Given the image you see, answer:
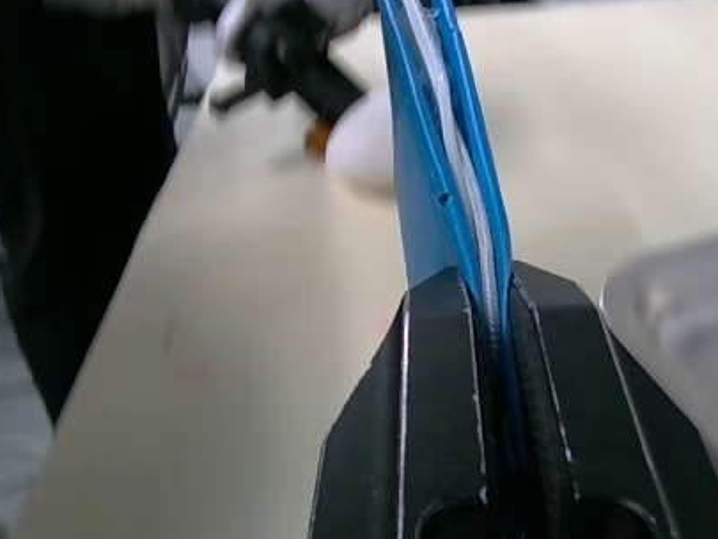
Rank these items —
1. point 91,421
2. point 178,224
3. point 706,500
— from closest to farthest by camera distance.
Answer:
point 706,500 → point 91,421 → point 178,224

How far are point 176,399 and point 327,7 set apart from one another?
26.1 centimetres

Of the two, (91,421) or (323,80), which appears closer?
(91,421)

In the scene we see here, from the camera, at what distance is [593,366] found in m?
0.066

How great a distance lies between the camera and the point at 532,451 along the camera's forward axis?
64mm

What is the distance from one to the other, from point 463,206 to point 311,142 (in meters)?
0.352

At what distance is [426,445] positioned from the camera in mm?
61

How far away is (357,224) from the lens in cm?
36.7

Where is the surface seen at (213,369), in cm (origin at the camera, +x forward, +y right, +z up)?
(28.1, -5.7, -3.9)

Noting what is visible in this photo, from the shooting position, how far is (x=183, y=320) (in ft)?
1.032

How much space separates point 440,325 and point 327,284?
0.253 meters

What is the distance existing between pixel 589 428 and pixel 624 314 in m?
0.213

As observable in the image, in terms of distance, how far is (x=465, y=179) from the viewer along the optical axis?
0.309ft

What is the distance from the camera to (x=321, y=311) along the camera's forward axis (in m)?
0.308

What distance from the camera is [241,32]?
0.417 meters

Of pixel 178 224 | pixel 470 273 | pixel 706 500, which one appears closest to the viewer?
pixel 706 500

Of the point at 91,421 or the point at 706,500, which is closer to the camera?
the point at 706,500

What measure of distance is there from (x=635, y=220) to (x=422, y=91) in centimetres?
25.8

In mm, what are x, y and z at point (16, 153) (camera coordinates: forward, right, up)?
(818, -391, 134)

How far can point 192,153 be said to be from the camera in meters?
0.449

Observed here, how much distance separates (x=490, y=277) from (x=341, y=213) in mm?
297

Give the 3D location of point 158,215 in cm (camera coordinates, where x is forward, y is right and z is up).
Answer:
(39.8, -11.2, 3.1)
